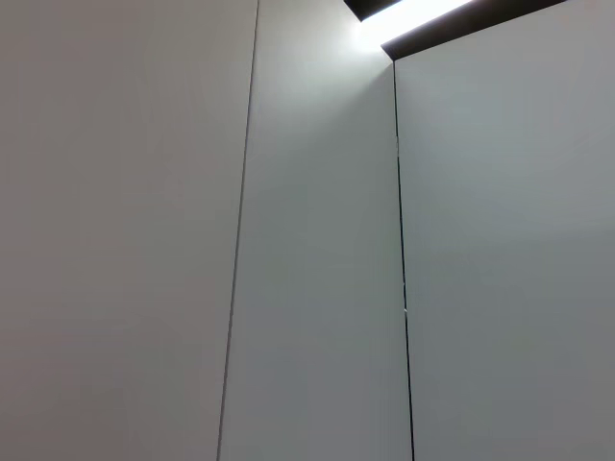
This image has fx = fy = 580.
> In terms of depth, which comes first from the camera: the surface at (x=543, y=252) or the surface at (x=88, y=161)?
surface at (x=88, y=161)
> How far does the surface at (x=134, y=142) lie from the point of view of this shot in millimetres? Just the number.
506
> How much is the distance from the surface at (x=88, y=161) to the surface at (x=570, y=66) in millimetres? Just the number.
754
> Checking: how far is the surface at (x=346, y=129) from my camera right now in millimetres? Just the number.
877
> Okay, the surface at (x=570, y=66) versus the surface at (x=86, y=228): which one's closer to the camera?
surface at (x=86, y=228)
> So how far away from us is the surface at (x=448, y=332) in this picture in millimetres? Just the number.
910
